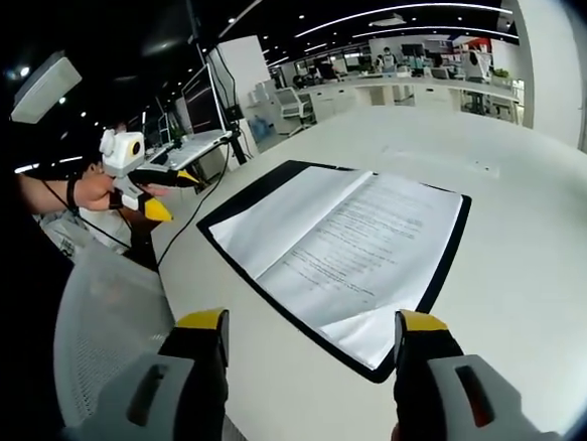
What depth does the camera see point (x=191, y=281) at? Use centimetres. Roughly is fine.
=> 33 cm
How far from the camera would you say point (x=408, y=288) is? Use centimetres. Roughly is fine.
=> 19 cm
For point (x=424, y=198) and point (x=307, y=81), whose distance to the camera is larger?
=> point (x=307, y=81)
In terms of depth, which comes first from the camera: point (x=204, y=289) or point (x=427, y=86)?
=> point (x=204, y=289)
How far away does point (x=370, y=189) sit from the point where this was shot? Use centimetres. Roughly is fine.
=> 35 cm
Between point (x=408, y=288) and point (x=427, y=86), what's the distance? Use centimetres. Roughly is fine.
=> 237 cm
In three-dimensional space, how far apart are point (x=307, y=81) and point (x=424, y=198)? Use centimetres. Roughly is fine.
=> 526 cm
